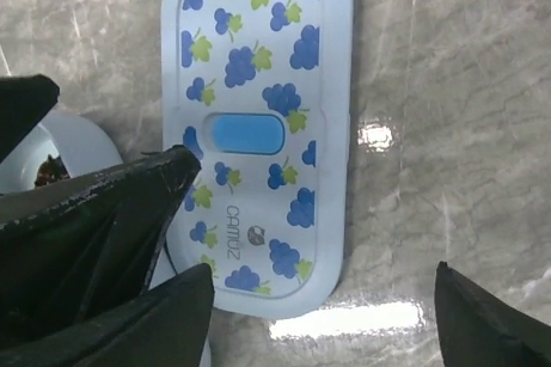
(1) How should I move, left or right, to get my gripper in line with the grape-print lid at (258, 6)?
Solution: To grasp the grape-print lid at (258, 6), the jaws have to slide left.
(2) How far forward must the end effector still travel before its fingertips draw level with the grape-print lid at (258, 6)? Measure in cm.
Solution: Along where the gripper points, the separation between its tips and the grape-print lid at (258, 6) is 13 cm.
